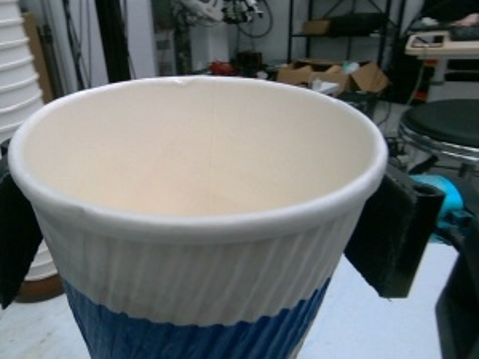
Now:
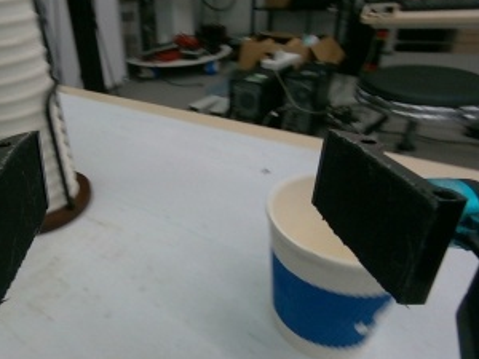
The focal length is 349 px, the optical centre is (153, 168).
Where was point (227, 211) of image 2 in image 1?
hidden
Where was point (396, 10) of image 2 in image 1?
[446, 39]
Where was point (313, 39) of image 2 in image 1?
[354, 66]
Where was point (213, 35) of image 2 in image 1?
[249, 62]
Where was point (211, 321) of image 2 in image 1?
out of view
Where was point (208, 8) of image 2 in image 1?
[244, 35]
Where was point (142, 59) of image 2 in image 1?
hidden
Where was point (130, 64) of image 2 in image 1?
hidden
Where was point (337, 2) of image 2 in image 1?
[381, 28]
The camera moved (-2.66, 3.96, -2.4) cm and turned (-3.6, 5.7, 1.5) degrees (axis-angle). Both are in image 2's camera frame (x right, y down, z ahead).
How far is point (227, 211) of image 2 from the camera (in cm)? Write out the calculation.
In image 1: hidden, so can't triangulate
Depth ≈ 33.7 cm
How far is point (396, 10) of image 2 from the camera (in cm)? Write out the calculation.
In image 1: (446, 39)
Lens distortion: small
With the camera's turn undone = (446, 39) rotated by (3.6, -5.7, -1.5) degrees = (394, 17)
Shift in y = 17 - 10 = 7 px, too small to triangulate
Depth ≈ 118.1 cm
